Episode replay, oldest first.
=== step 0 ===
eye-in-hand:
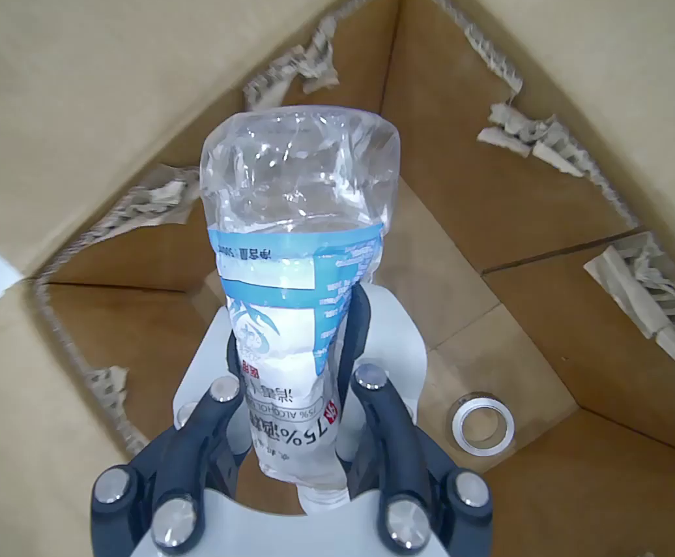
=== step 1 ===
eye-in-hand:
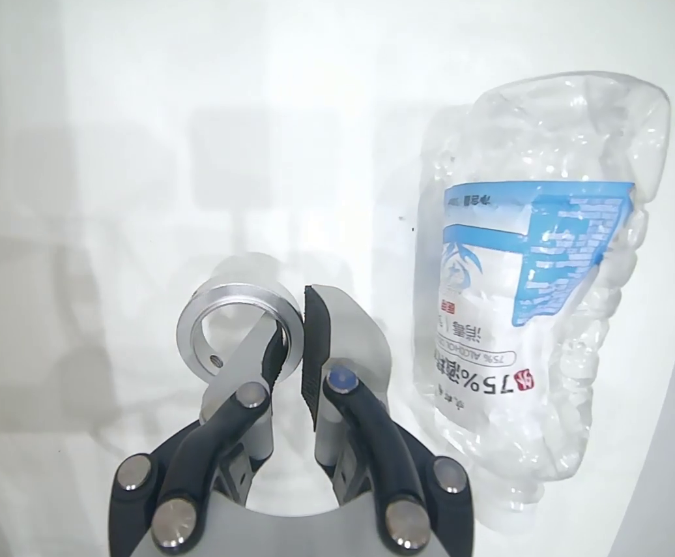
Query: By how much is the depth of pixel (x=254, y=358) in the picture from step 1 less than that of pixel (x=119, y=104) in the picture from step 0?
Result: 32 millimeters.
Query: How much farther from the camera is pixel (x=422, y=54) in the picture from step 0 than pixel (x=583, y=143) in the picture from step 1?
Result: 64 millimeters.
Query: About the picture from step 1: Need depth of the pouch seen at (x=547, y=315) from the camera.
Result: 110 millimeters.
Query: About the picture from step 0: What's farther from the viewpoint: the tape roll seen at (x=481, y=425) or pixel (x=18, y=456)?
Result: The tape roll seen at (x=481, y=425).
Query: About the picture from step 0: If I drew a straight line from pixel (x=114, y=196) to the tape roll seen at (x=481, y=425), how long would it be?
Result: 316 millimeters.
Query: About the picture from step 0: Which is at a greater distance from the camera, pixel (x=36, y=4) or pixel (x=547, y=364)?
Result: Pixel (x=547, y=364).
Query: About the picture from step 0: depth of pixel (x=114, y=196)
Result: 141 millimeters.
